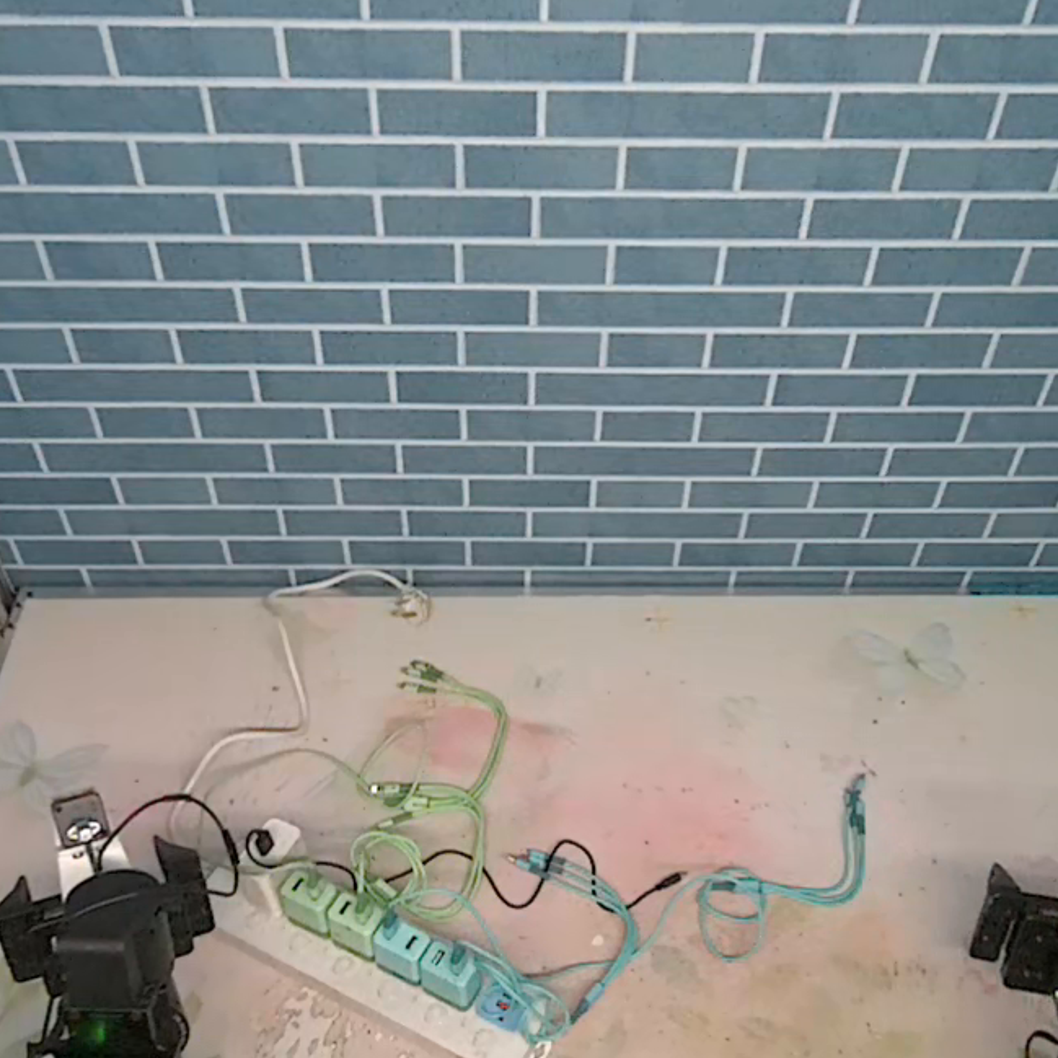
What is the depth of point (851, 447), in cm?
113.8
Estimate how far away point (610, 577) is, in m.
1.282
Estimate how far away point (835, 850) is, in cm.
105.6
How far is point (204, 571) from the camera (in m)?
1.269
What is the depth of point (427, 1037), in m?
0.908
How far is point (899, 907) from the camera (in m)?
1.011
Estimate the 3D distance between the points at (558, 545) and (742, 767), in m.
0.306
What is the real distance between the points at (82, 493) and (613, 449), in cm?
52.3
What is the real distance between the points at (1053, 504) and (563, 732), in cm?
54.8
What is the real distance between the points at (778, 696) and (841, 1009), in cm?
33.0
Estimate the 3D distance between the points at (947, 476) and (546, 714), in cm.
45.6
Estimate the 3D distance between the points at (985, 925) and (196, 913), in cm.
57.3
